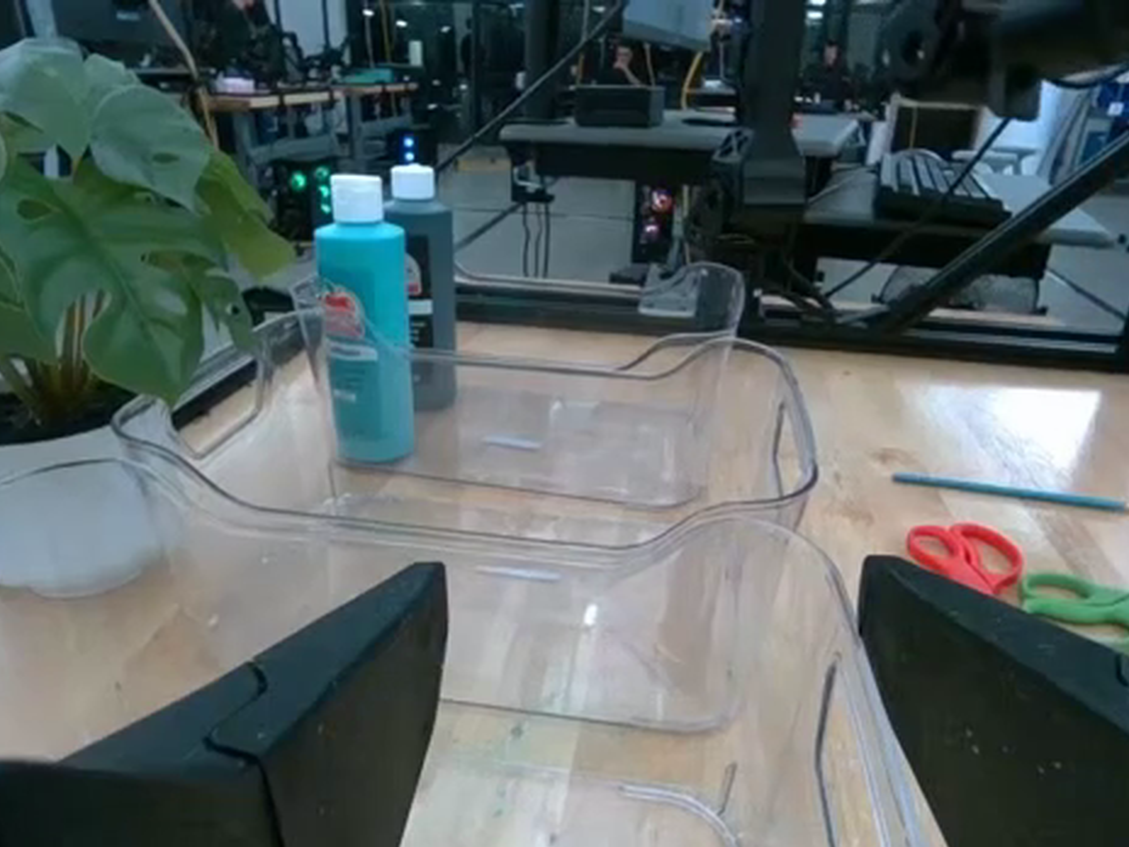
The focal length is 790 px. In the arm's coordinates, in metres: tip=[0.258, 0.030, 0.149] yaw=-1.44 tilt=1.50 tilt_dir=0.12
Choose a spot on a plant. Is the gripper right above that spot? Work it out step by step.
Plant: pixel (52, 266)
Where the gripper would land: below the image
Gap right in the image ~ -0.178 m
Gap up in the image ~ 0.162 m
Image right, in the arm's axes = (cos(yaw), sin(yaw)) = (cos(-1.44), sin(-1.44)) = (0.130, -0.991)
Image up, in the arm's axes = (-sin(yaw), cos(yaw)) = (0.991, 0.130)
Move = gap right * image right + gap up * image up = -0.178 * (0.130, -0.991) + 0.162 * (0.991, 0.130) = (0.137, 0.197) m
New position = tip + move = (0.258, 0.030) + (0.137, 0.197) = (0.395, 0.227) m
Length of the move = sqrt(0.137**2 + 0.197**2) = 0.240 m
Lined up (within 0.02 m)? 0.240 >= 0.02, so no
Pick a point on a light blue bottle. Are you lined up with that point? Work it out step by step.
Light blue bottle: pixel (361, 244)
Where the gripper would land: below the image
Gap right in the image ~ -0.124 m
Gap up in the image ~ 0.337 m
Image right, in the arm's axes = (cos(yaw), sin(yaw)) = (cos(-1.44), sin(-1.44)) = (0.130, -0.991)
Image up, in the arm's axes = (-sin(yaw), cos(yaw)) = (0.991, 0.130)
Move = gap right * image right + gap up * image up = -0.124 * (0.130, -0.991) + 0.337 * (0.991, 0.130) = (0.318, 0.167) m
New position = tip + move = (0.258, 0.030) + (0.318, 0.167) = (0.576, 0.197) m
Length of the move = sqrt(0.318**2 + 0.167**2) = 0.359 m
Lined up (within 0.02 m)? 0.359 >= 0.02, so no
